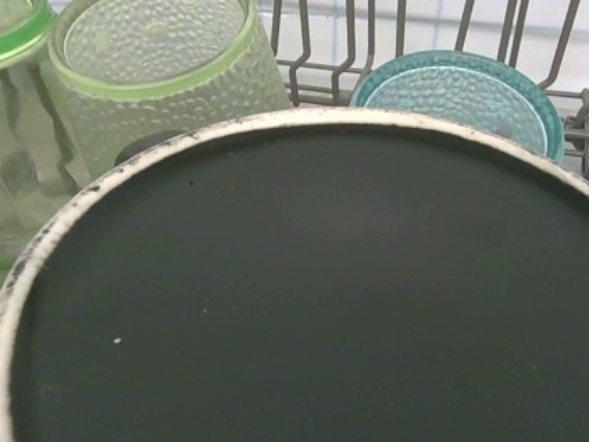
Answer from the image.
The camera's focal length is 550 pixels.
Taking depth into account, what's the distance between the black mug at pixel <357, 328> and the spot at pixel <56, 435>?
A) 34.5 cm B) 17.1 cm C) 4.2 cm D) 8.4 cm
C)

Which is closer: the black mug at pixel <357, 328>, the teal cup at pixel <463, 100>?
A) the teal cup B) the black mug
B)

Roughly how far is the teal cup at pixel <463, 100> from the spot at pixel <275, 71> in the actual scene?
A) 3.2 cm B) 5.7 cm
B)

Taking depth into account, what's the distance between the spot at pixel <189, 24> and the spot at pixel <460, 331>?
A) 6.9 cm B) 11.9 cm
B)

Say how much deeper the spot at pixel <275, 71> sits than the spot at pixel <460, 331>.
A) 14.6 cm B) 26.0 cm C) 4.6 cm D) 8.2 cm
D)

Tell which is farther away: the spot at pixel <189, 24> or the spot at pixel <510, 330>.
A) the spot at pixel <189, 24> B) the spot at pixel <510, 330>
A)

